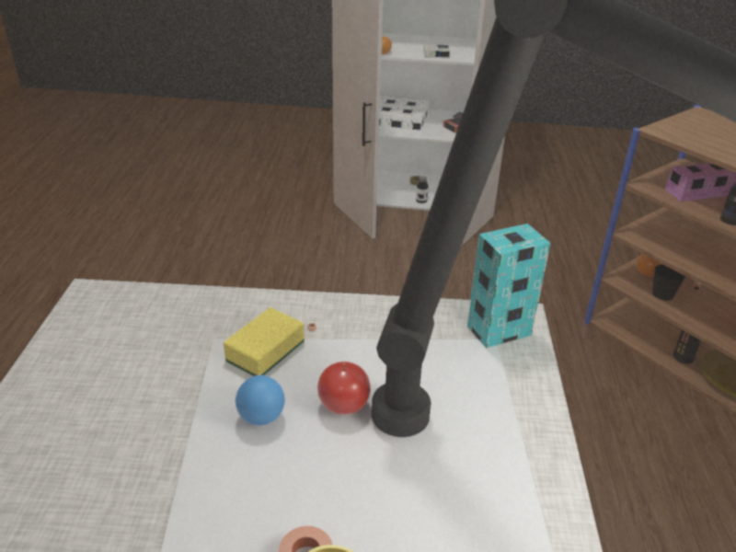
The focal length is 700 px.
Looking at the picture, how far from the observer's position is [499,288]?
102.4cm

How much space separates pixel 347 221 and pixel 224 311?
1.660 m

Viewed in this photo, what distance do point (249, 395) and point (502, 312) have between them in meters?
0.401

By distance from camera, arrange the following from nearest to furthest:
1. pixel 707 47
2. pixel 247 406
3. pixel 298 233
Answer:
pixel 707 47
pixel 247 406
pixel 298 233

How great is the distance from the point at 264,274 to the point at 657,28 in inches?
78.26

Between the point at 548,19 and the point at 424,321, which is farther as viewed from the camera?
the point at 424,321

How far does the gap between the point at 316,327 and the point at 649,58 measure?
0.676 meters

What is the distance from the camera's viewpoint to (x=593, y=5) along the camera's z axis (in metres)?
0.592

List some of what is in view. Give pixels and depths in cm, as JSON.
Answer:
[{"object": "sponge", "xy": [264, 342], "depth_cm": 102.9}, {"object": "box", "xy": [507, 284], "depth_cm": 102.7}, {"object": "ball", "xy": [259, 400], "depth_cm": 90.7}]

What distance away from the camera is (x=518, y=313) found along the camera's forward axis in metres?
1.072

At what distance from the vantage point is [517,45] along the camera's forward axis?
2.063 feet

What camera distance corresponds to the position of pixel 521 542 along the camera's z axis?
808 millimetres

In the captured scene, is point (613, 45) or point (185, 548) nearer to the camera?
point (613, 45)

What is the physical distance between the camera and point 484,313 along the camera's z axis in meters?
1.068

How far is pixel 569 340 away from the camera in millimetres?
2202

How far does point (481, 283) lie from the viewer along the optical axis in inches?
41.58

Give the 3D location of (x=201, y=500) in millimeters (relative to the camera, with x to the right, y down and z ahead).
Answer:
(-203, 273, 845)

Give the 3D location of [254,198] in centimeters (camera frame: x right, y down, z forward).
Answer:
(-47.7, -32.7, 292.2)
